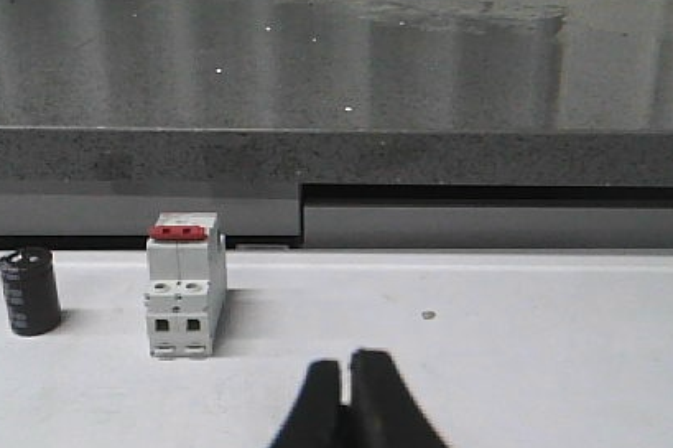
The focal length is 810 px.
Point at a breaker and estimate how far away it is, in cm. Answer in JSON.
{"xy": [185, 247], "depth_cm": 45.8}
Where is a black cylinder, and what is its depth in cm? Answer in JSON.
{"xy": [27, 269], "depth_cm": 47.3}
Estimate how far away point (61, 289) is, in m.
0.549
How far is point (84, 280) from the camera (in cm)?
55.8
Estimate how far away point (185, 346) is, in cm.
46.7
